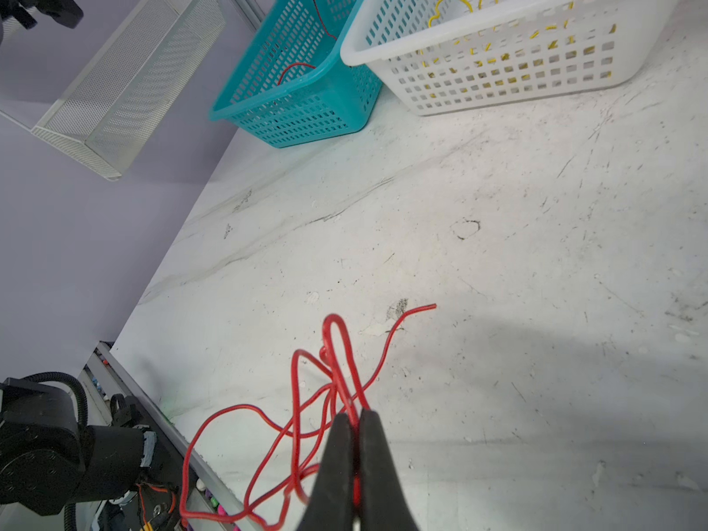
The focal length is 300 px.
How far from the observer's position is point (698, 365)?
15.4cm

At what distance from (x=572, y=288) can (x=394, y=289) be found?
12.8 centimetres

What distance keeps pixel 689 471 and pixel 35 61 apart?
78.5 cm

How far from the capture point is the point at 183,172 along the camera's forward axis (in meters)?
0.620

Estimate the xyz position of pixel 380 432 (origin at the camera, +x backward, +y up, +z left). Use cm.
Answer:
(-8.3, -4.3, -0.7)

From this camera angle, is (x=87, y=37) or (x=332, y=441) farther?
(x=87, y=37)

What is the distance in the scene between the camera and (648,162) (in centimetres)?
20.3

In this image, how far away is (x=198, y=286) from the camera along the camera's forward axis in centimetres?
44.8

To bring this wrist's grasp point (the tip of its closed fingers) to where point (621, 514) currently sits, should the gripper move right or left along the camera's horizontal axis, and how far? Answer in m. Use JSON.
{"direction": "right", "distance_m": 0.131}

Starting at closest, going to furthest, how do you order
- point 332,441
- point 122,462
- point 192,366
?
point 332,441
point 122,462
point 192,366

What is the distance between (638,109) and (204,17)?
583 millimetres

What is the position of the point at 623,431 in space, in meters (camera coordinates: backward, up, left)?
(-0.159, -0.081, -0.141)

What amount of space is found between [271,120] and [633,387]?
44.1 centimetres

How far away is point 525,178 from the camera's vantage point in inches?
9.64

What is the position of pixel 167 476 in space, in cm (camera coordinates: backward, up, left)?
(-30.6, -19.8, 18.8)

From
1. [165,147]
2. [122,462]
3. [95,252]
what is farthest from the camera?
[165,147]

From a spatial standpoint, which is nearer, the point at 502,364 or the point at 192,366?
the point at 502,364

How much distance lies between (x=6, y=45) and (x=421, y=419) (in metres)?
0.690

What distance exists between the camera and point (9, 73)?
41.6cm

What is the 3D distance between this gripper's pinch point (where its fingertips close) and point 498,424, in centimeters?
13.6

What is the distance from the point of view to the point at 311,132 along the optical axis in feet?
1.376

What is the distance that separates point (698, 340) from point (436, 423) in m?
0.147

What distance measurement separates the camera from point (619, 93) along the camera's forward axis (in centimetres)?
23.3

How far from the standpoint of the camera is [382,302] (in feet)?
0.878

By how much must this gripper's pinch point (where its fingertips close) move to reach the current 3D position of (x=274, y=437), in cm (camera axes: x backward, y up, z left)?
(-17.3, -9.5, 6.9)

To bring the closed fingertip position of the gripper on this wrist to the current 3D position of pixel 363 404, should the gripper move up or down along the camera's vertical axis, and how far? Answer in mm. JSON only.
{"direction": "down", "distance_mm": 19}
